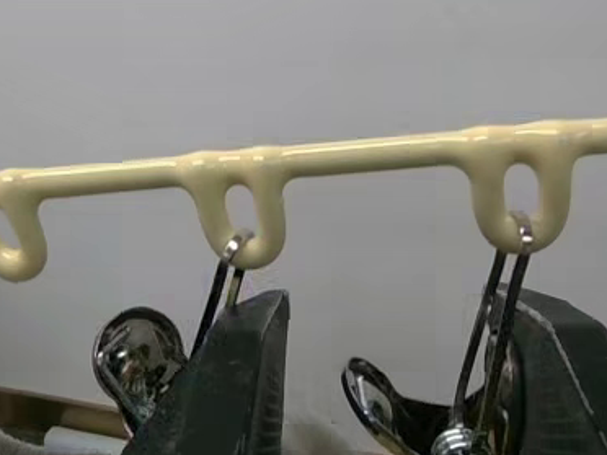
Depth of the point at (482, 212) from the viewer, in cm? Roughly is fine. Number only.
10

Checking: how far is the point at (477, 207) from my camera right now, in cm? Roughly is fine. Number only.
10

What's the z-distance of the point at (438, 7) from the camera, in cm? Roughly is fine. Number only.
70

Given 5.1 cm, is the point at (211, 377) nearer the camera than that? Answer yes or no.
no

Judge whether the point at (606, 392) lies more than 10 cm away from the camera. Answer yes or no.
no

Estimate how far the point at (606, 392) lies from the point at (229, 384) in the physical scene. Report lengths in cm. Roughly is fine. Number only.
4

